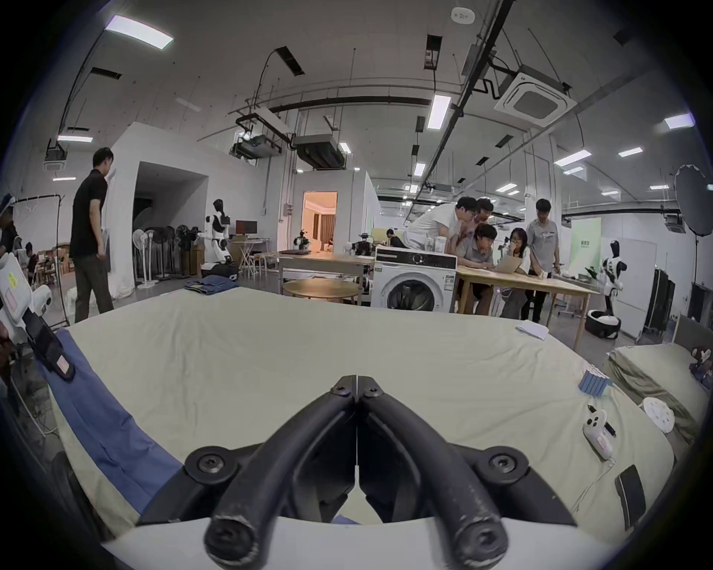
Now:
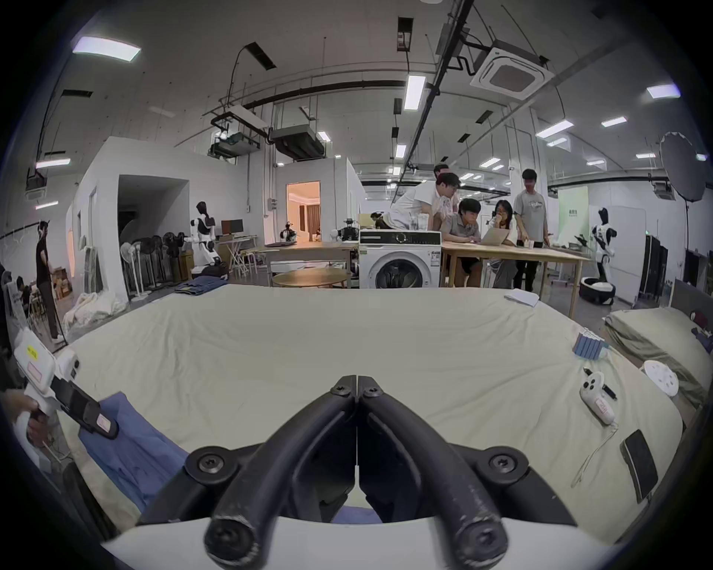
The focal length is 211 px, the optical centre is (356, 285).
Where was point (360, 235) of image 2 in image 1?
[376, 251]
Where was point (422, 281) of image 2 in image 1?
[433, 303]
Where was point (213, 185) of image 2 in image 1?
[232, 184]
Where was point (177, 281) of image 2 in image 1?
[185, 274]
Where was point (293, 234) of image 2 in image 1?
[307, 242]
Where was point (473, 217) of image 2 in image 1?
[489, 243]
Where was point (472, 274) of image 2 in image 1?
[482, 300]
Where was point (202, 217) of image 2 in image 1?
[217, 215]
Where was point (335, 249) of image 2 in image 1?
[349, 264]
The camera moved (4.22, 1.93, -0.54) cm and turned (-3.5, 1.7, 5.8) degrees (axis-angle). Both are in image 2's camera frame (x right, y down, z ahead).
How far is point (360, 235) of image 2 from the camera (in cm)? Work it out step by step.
In image 1: (376, 251)
Lens distortion: small
Without the rotation = (376, 251) rotated by (3.5, -1.7, -5.8) degrees = (366, 236)
Parallax in x = 366 - 360 = 6 px, too small to triangulate
Estimated depth ≈ 143.3 cm
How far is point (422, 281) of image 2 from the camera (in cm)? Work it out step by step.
In image 1: (433, 303)
Lens distortion: small
Without the rotation = (433, 303) rotated by (3.5, -1.7, -5.8) degrees = (427, 283)
Parallax in x = 427 - 422 = 5 px, too small to triangulate
Estimated depth ≈ 147.4 cm
